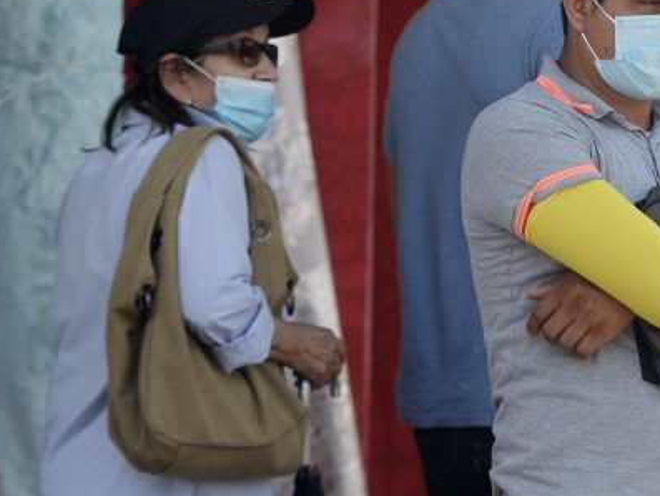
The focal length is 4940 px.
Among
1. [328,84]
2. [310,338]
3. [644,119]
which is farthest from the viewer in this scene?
[328,84]

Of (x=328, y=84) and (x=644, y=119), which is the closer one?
(x=644, y=119)

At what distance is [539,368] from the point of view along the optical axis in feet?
22.5

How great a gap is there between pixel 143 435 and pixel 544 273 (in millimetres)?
1473

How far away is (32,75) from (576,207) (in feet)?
12.2

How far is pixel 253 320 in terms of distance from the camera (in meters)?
8.33

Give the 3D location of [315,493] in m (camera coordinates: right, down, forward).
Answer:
(-0.03, 0.45, 9.09)

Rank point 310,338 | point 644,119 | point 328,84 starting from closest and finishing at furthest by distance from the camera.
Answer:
point 644,119
point 310,338
point 328,84

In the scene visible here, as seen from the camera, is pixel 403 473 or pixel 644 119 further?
pixel 403 473

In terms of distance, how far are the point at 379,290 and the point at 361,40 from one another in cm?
158

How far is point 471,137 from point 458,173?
174cm

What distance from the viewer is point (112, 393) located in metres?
8.26

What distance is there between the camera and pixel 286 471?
28.2ft

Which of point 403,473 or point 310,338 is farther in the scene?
point 403,473

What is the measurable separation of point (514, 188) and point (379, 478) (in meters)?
7.36

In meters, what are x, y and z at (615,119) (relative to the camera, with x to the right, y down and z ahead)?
(0.41, -0.19, 7.10)

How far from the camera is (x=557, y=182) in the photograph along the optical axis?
21.9 ft

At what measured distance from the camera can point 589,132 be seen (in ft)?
22.9

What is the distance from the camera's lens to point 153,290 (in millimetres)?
8266

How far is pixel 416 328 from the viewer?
881cm

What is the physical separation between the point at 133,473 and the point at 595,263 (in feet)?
6.62

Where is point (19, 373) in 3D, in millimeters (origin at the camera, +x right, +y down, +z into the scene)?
(-653, 264, 10406)

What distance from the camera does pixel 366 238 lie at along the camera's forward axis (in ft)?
41.9
